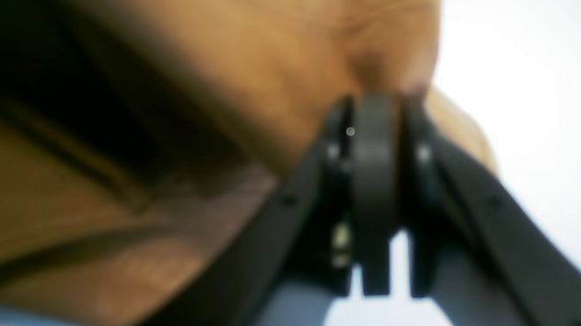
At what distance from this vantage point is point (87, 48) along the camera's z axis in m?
0.152

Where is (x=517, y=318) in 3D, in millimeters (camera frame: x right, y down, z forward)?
(30, 21, 58)

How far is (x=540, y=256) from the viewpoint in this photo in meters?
0.064

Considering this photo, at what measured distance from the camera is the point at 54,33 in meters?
0.149

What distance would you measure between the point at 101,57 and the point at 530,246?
13.2cm

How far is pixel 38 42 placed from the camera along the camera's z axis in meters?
0.149

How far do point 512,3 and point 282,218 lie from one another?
9.48 inches

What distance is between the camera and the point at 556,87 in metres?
0.280

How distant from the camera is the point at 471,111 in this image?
252mm

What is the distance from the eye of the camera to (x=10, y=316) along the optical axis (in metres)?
0.161

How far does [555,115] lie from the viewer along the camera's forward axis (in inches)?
11.15

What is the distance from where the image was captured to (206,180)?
0.171 meters

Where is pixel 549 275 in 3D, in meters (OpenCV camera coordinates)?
(0.035, 0.015, 0.060)

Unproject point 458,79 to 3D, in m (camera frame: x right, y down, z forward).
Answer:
(0.090, -0.045, 0.245)

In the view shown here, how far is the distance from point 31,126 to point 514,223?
0.458 ft

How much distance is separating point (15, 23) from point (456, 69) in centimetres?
18.8
